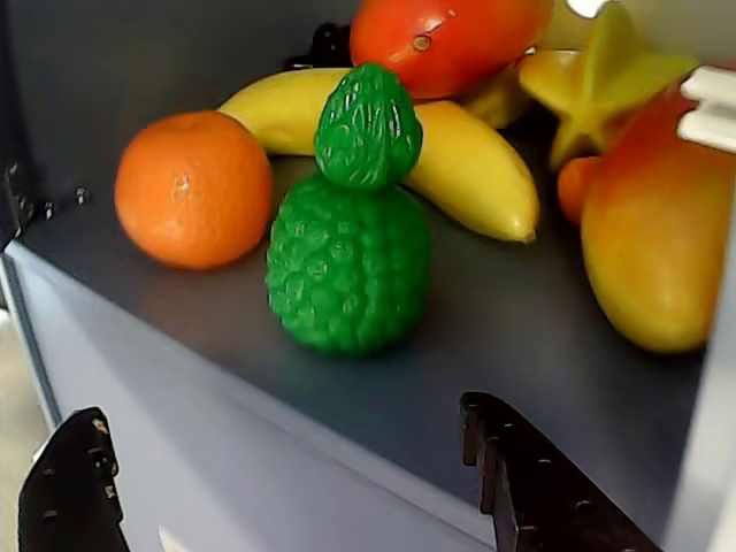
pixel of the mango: [650, 253]
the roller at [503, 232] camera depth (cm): Not in frame
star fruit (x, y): [604, 81]
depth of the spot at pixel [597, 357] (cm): 19.7
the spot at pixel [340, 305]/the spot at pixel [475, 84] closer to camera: spot at pixel [340, 305]
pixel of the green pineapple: [351, 246]
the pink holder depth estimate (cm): Not in the image
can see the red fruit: Yes
